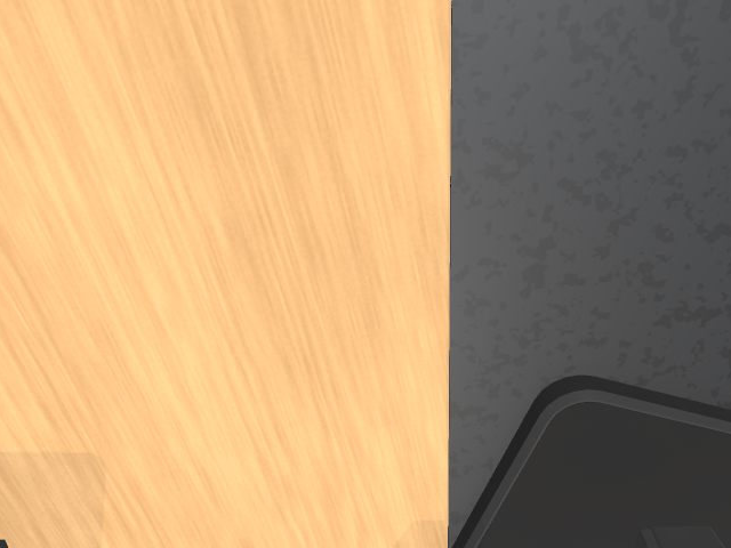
[request] Check which of the spot at pixel <183, 450> and the spot at pixel <155, 247> is farther from the camera. Use a full sentence.
[reply] Between the spot at pixel <155, 247> and the spot at pixel <183, 450>, the one that lies farther from the camera is the spot at pixel <183, 450>.
[request] How far away from the viewer does the spot at pixel <593, 73> sit? Roughly is fine. Use a full sentence.
[reply] The estimated depth of the spot at pixel <593, 73> from the camera is 12 cm.
[request] Please tell me the depth of the spot at pixel <367, 440> as seen from the camera. Roughly is fine. Use a full sentence.
[reply] The spot at pixel <367, 440> is at a depth of 16 cm.
[request] What's the distance between the spot at pixel <593, 73> and the phone @ <653, 474>? Roughly is fine. Use a full sentence.
[reply] As the crow flies, the spot at pixel <593, 73> to the phone @ <653, 474> is 9 cm.
[request] At what distance from the camera does the phone @ <653, 474> appear? Roughly is fine. Use a full sentence.
[reply] The distance between the lens and the phone @ <653, 474> is 16 cm.
[request] depth of the spot at pixel <137, 482>
Roughly is fine. Use a full sentence.
[reply] The scene depth at the spot at pixel <137, 482> is 17 cm.
[request] Tell me how far into the scene the spot at pixel <391, 522> sits, measured from the camera. Roughly is fine. Use a full sentence.
[reply] In this image, the depth of the spot at pixel <391, 522> is roughly 18 cm.
[request] Report the depth value at the spot at pixel <165, 484>. Roughly is fine. Use a full sentence.
[reply] The camera sees the spot at pixel <165, 484> at a depth of 17 cm.
